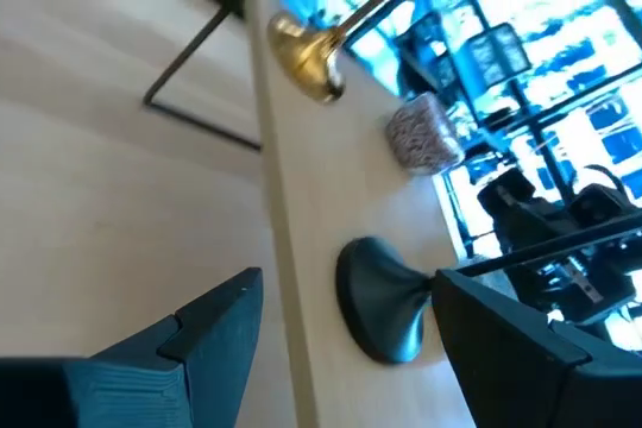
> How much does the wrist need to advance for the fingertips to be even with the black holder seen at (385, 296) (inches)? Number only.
2.6
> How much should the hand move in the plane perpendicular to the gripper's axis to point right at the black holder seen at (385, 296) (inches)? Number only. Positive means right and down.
(+1.0, +1.8)
